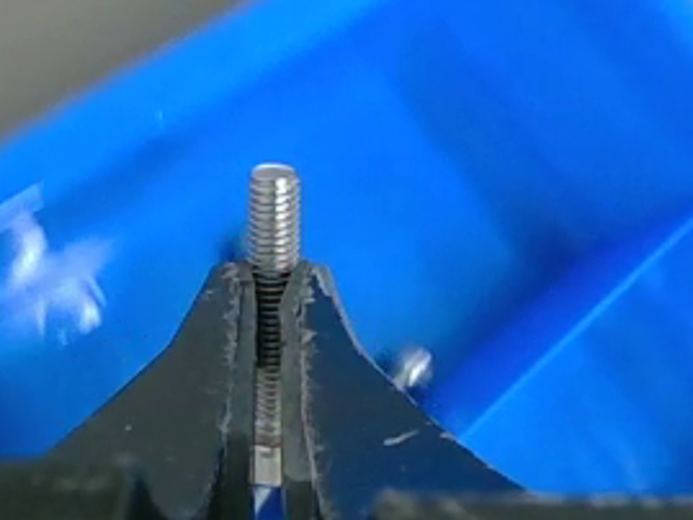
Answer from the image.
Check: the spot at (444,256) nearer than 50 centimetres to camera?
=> Yes
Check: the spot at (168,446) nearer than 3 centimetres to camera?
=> No
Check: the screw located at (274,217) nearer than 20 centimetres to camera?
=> Yes
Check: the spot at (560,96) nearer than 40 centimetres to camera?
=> Yes
